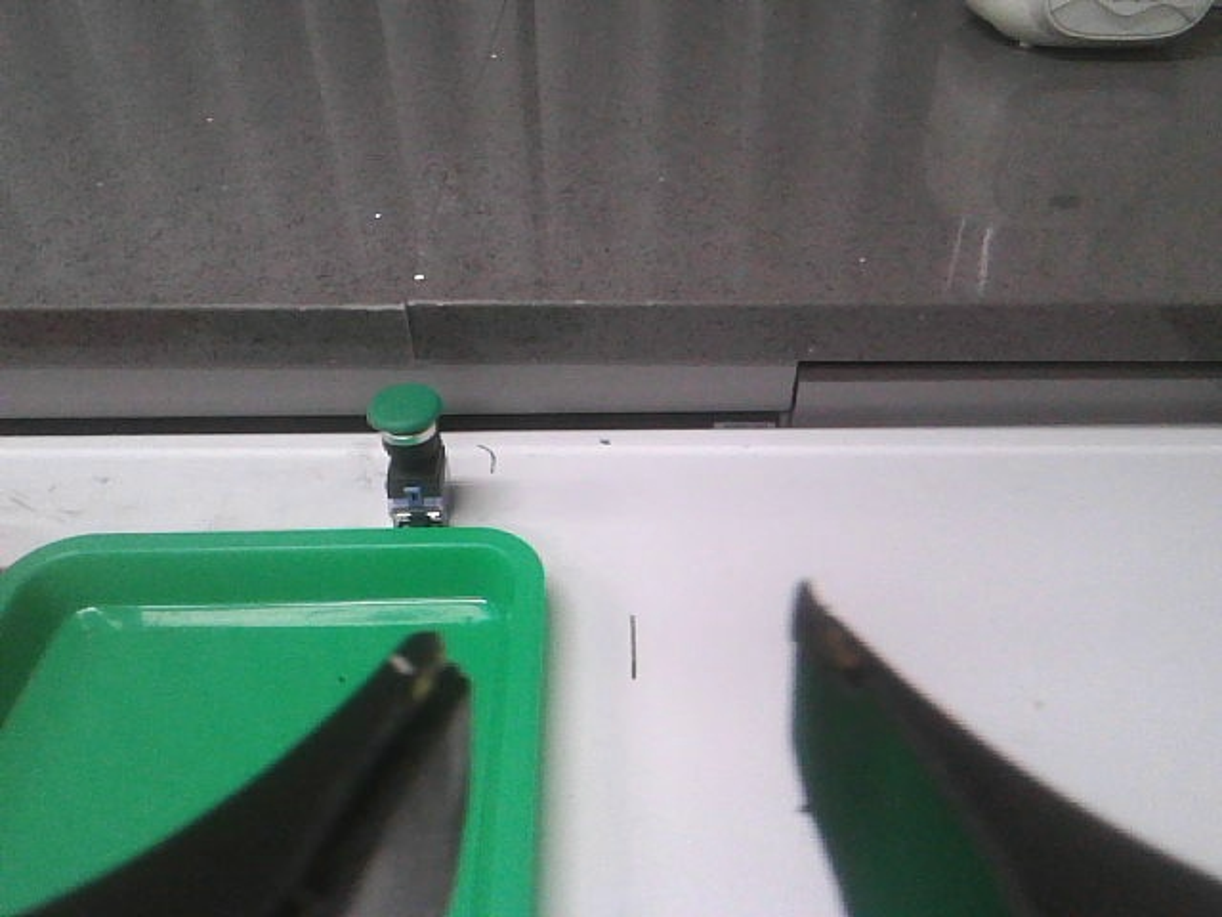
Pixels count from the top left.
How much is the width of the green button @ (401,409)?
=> 4 centimeters
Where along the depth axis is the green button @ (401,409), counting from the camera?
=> 48 centimeters
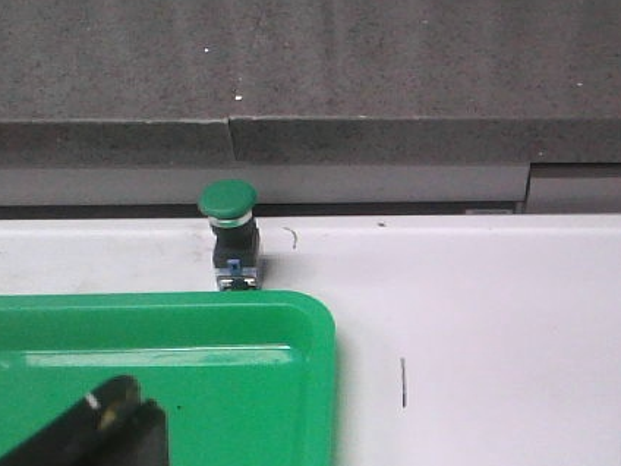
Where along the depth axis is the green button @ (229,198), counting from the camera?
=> 48 centimeters
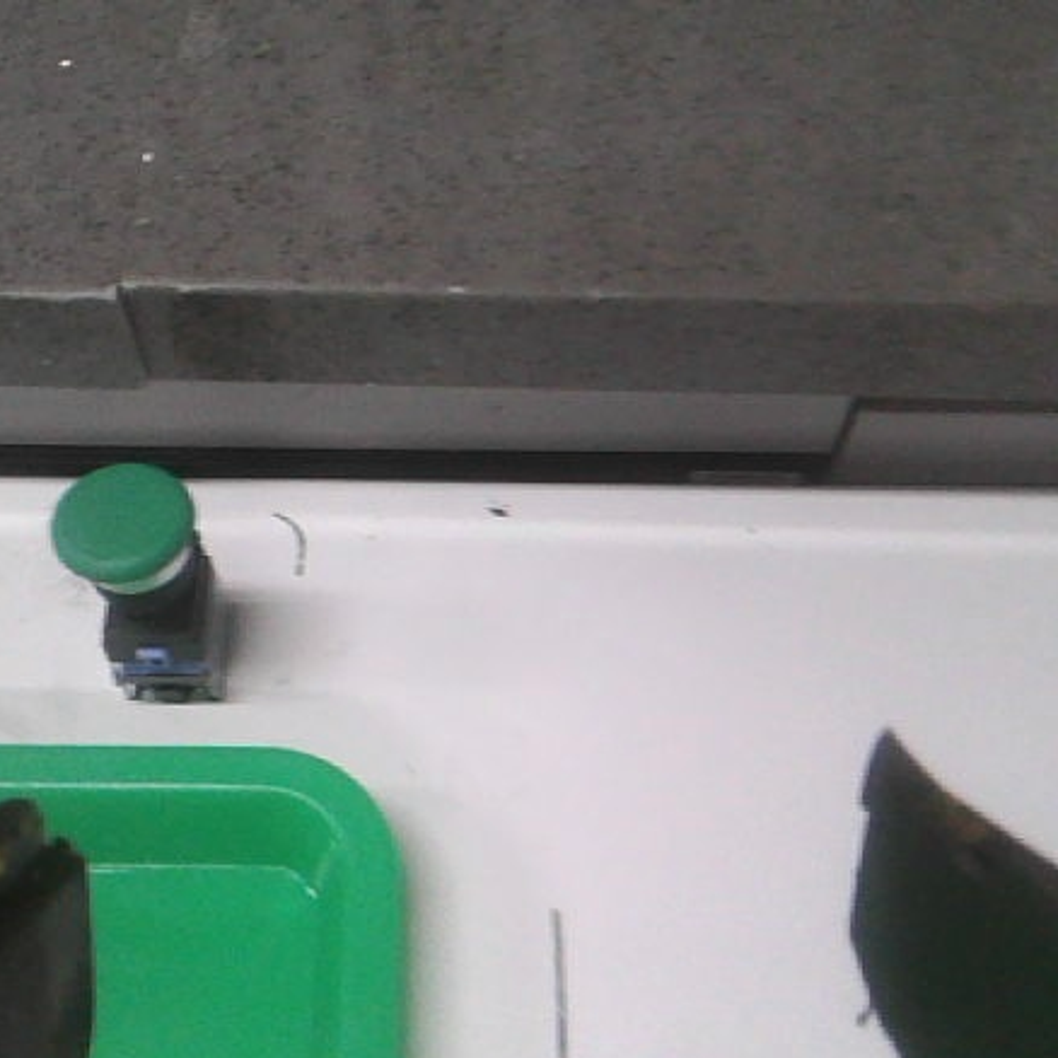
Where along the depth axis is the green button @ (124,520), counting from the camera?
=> 31 centimeters
